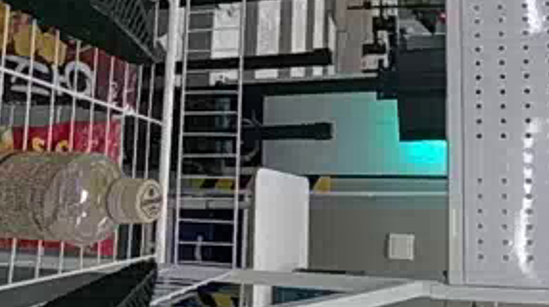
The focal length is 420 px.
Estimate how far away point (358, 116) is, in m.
2.185
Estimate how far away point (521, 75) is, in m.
0.442
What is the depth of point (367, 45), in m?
8.848
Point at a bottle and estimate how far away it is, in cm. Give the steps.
Location: (62, 196)
Opposite edges: (65, 240), (68, 154)
Apparent span = √((68 − 65)² + (240 − 154)²) = 86 px
Real span ≈ 5.5 cm
Depth = focal length × real span / apparent span = 420 × 5.5 / 86 = 26.9 cm
